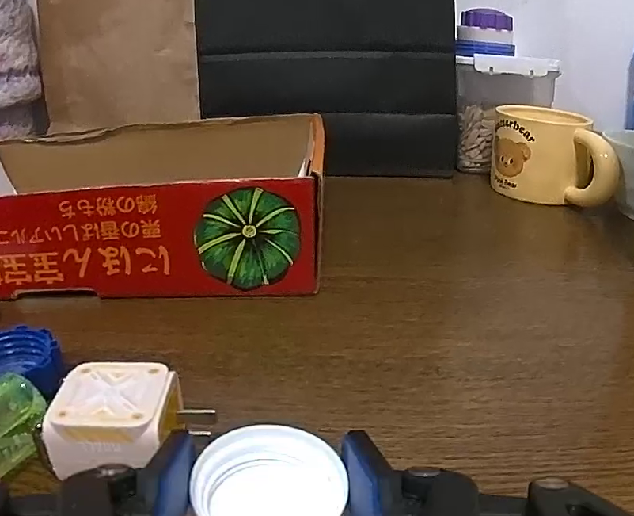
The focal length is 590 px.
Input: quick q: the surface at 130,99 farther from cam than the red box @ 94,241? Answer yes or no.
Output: yes
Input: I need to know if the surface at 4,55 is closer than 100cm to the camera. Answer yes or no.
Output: yes
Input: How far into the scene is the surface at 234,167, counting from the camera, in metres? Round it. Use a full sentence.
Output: The depth of the surface at 234,167 is 0.53m.
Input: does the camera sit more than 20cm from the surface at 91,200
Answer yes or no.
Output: yes
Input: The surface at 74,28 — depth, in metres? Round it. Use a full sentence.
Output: The camera sees the surface at 74,28 at a depth of 0.60m.
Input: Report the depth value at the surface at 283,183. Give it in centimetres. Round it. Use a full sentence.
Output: The surface at 283,183 lies at roughly 31cm from the camera.
